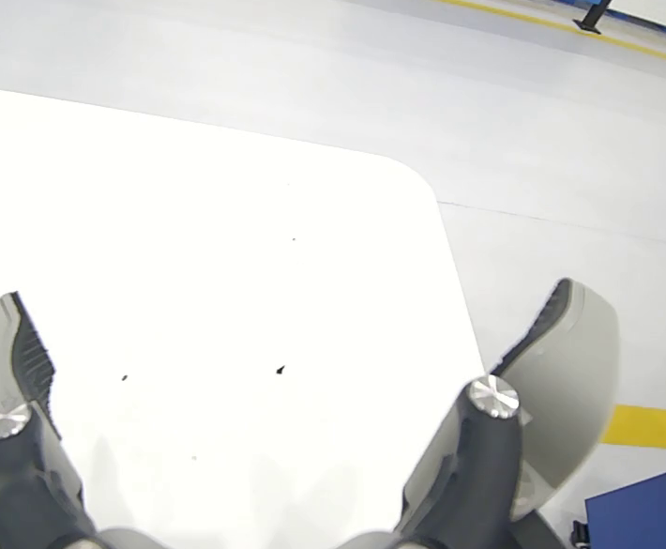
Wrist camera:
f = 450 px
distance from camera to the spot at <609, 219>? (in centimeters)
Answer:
169.4 cm.
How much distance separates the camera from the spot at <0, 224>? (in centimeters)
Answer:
27.9 cm.
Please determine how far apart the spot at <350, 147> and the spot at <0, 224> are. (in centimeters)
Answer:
136.0 cm.
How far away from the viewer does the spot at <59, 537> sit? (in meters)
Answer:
0.061 m.
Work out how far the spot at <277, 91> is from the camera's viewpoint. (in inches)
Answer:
65.1 in.
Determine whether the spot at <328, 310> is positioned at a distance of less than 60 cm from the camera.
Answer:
Yes.
